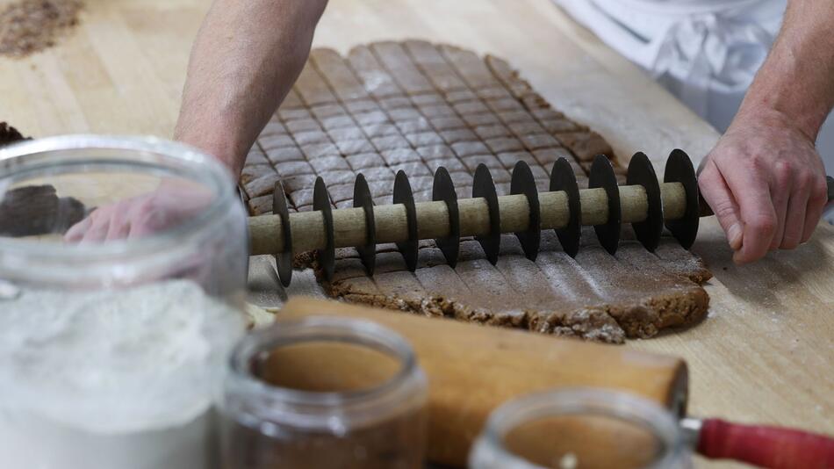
Query: Which one is closer to the lens, the metal cutting disc at 285,233 or the brown gingerbread dough, in this image?
Result: The metal cutting disc
Query: Is the jar rim at 323,400 in front of the wooden roller shaft at 492,213, as seen from the camera?
Result: Yes
Query: dist the wooden roller shaft at 492,213 to the spot at 486,374, in cm? Round it. Don't use digits.
Result: Thirty-three centimetres
Query: Distance, the brown gingerbread dough at 463,135 to the jar rim at 323,400, in cm? Round it. Don't use digits.
Result: Sixty-nine centimetres
